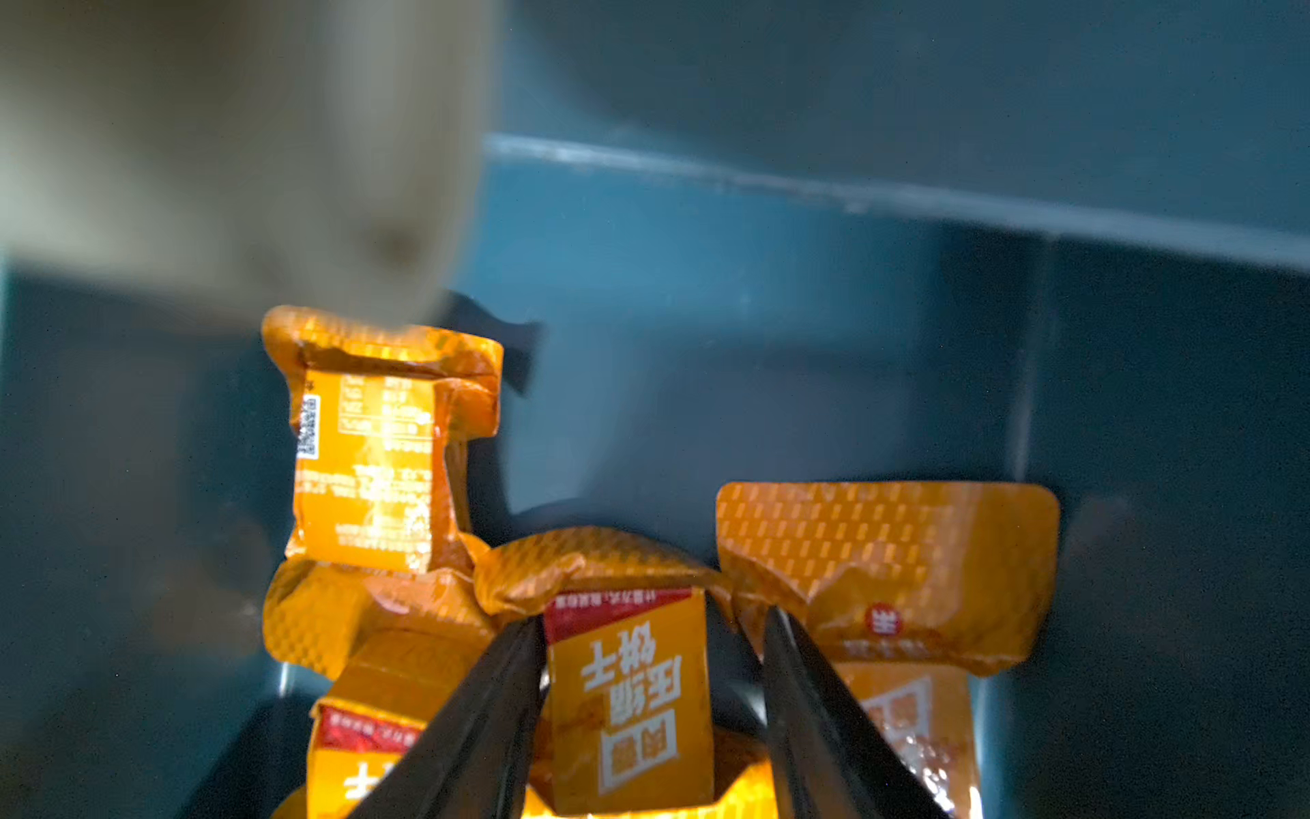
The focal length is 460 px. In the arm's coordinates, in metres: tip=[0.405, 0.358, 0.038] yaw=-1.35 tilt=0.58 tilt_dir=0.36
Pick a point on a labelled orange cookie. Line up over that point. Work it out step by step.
Labelled orange cookie: at (631, 695)
Spot straight below the gripper: (647, 657)
Gap right in the picture ≈ -0.003 m
Gap up in the picture ≈ -0.005 m
Picture right, in the arm's axes = (cos(yaw), sin(yaw)) = (cos(-1.35), sin(-1.35)) = (0.219, -0.976)
Picture up, in the arm's axes = (-sin(yaw), cos(yaw)) = (0.976, 0.219)
Move = gap right × picture right + gap up × picture up = -0.003 × (0.219, -0.976) + (-0.005) × (0.976, 0.219) = (-0.006, 0.002) m
Target = tip + move = (0.405, 0.358) + (-0.006, 0.002) = (0.399, 0.360) m
Distance to move = √((-0.006)² + 0.002²) = 0.006 m
Lined up before the move (within 0.02 m)? 0.006 < 0.02, so yes
